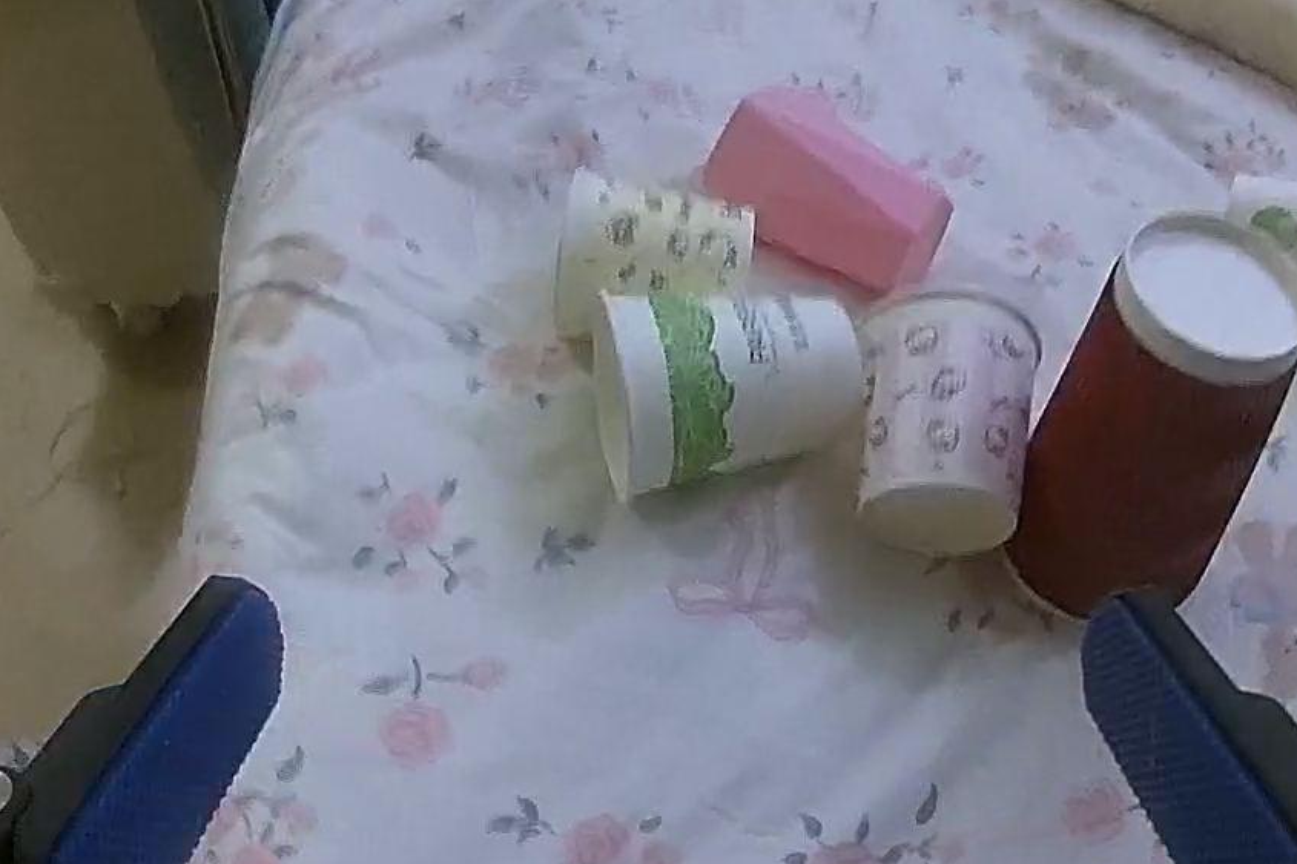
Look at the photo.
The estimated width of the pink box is 58 millimetres.
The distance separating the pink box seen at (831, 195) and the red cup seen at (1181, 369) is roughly 187 millimetres.
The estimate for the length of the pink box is 105 millimetres.
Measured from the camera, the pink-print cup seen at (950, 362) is 295 millimetres away.
